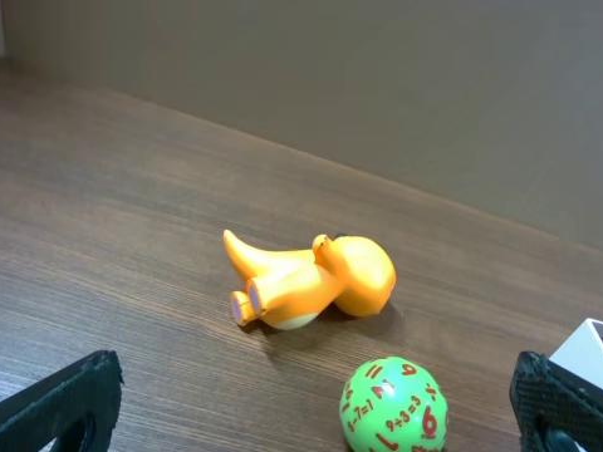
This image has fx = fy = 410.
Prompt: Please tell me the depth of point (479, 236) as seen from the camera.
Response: roughly 55.2 cm

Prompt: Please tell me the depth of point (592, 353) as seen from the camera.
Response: roughly 26.6 cm

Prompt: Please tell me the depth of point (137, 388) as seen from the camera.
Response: roughly 25.9 cm

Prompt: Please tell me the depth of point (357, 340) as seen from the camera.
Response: roughly 33.8 cm

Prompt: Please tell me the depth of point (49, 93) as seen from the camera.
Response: roughly 57.6 cm

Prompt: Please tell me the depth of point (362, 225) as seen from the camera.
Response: roughly 49.9 cm

